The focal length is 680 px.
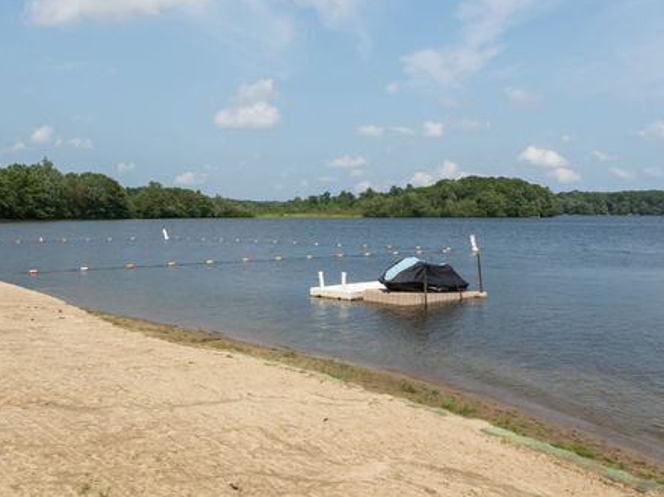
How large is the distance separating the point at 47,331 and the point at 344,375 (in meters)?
6.46

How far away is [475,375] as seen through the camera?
54.6 ft

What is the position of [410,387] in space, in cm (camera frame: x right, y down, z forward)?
(154, 288, 1413)

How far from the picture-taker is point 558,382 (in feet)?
52.7

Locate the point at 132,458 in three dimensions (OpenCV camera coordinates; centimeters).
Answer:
(-207, 217, 679)

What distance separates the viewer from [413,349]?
1976cm

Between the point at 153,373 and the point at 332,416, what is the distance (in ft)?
10.7

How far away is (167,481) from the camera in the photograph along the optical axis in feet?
20.7

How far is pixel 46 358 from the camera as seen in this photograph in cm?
1116

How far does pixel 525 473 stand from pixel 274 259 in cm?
4737

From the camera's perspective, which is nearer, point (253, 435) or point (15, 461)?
point (15, 461)

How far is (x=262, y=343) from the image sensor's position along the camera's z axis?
19439mm

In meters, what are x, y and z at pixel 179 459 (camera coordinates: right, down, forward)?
(-1.61, 2.20, 6.90)

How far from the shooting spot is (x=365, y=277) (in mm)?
46708

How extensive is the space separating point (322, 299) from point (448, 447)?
22215 millimetres

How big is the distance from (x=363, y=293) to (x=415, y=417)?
798 inches

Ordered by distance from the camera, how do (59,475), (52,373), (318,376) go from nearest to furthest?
(59,475)
(52,373)
(318,376)

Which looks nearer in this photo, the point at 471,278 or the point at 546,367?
the point at 546,367

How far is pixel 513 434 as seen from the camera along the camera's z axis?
9918 mm

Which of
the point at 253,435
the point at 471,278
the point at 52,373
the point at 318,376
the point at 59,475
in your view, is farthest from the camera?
the point at 471,278

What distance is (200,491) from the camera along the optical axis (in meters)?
6.16

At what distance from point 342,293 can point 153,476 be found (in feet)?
79.4
